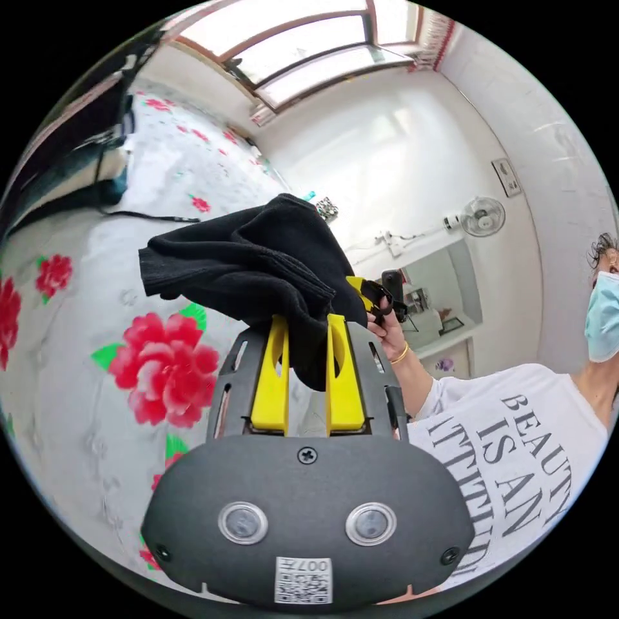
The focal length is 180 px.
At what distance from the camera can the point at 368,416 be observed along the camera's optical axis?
2.48 inches

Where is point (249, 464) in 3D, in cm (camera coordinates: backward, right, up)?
(-4.2, -1.9, -4.6)

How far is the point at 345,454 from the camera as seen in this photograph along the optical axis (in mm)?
46

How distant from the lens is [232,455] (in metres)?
0.044

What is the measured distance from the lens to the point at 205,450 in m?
0.044

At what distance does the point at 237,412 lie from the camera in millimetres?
62

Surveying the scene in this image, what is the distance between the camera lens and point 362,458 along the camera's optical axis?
45mm

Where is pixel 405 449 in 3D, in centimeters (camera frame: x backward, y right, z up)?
(-4.6, 3.2, -4.5)

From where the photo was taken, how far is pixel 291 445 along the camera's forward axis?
4.8 centimetres

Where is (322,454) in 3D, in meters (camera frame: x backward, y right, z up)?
(-0.046, 0.003, -0.043)

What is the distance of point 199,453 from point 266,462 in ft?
0.077

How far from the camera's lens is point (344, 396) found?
70 mm

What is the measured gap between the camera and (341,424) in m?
0.061
